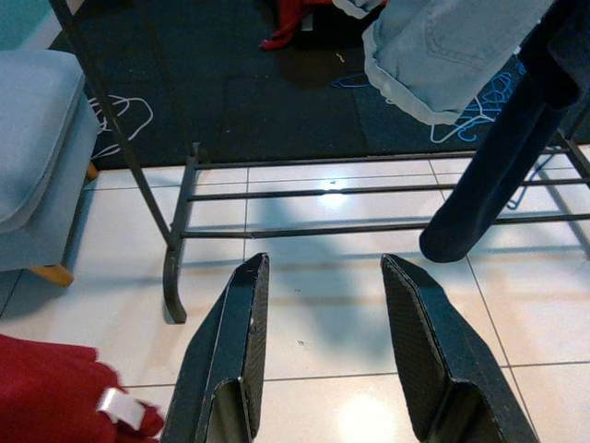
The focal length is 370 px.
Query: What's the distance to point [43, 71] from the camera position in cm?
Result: 79.9 centimetres
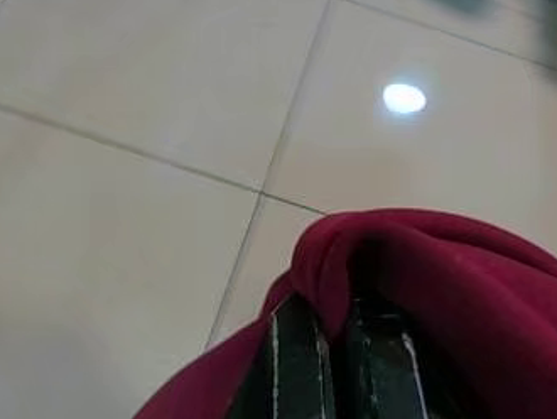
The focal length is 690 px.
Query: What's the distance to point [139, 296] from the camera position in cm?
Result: 88.0 centimetres
